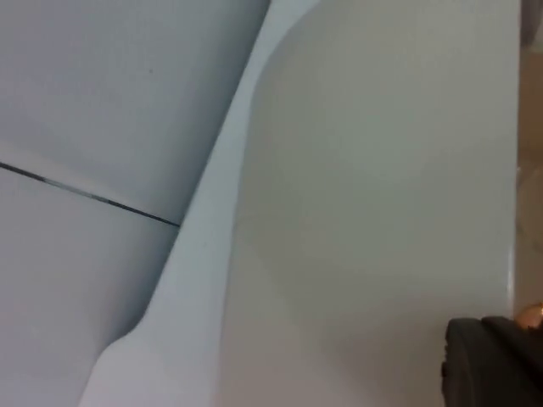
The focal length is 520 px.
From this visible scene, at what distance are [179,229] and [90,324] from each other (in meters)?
0.121

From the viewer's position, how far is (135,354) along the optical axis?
0.457m

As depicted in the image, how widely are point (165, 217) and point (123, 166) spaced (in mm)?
82

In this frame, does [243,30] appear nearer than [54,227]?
No

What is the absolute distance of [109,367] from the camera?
0.465 meters

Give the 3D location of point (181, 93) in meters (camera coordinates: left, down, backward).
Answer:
(0.081, -0.104, -0.455)

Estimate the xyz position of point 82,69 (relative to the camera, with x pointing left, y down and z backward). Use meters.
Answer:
(0.131, -0.097, -0.358)

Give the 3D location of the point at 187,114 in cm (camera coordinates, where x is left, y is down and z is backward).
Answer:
(7.9, -8.9, -47.2)

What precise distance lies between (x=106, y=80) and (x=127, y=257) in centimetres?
16.0

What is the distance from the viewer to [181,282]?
0.455 meters

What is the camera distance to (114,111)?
396mm

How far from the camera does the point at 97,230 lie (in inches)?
16.54

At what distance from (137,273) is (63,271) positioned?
0.089m

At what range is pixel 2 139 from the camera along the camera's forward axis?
32.4 centimetres

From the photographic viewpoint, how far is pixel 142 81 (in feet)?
1.342

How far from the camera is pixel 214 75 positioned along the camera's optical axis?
1.597 feet

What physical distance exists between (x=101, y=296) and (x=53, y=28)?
0.223m

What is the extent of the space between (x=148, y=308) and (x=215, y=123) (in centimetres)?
18.7

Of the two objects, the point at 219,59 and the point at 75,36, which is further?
the point at 219,59

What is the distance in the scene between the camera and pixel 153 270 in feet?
1.648

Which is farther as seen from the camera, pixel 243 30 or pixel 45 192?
pixel 243 30
